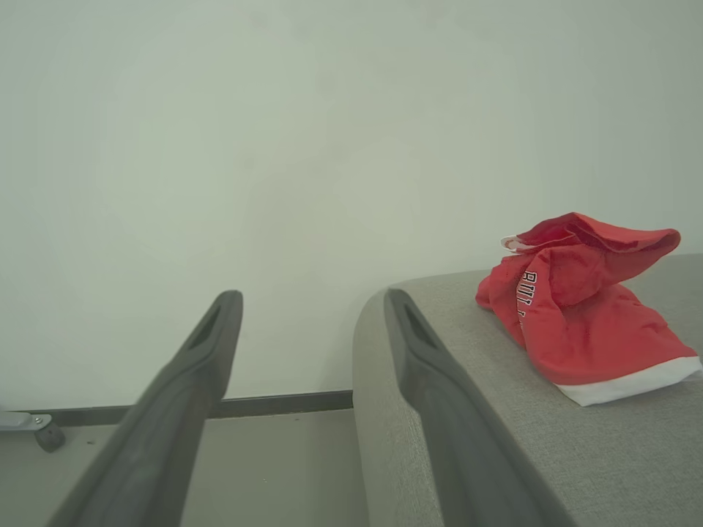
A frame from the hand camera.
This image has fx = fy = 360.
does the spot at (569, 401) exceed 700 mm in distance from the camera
no
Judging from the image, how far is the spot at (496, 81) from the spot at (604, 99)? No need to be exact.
~175 mm
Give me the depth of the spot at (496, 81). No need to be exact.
~573 mm
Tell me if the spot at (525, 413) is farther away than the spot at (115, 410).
no
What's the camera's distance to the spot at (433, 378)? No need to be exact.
~81 mm
